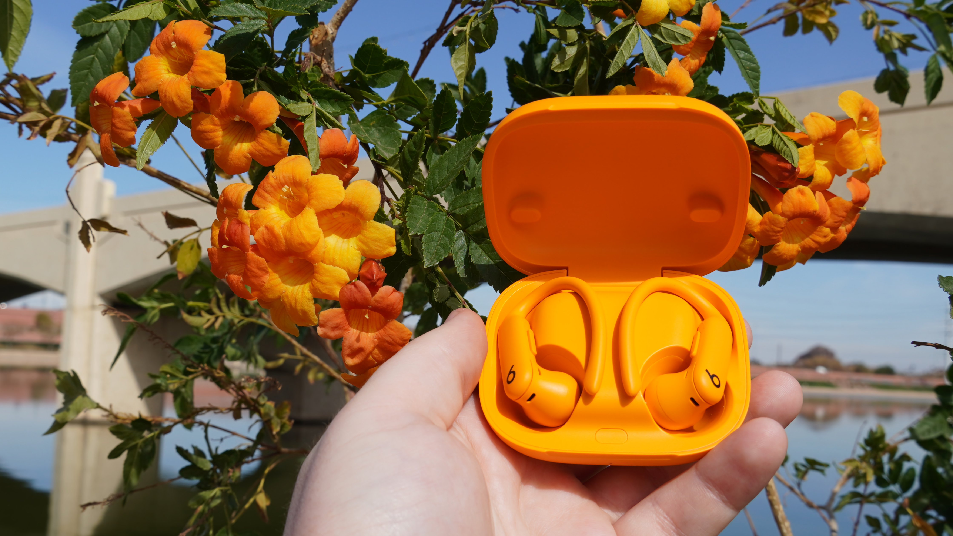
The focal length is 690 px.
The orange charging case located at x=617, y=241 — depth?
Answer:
8.8 inches
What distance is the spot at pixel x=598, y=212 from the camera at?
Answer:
8.5 inches
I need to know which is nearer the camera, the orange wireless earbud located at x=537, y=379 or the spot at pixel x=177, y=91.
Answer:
the spot at pixel x=177, y=91
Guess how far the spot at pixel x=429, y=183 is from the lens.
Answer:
6.9 inches
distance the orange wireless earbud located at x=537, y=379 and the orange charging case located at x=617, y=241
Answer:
2.2 inches
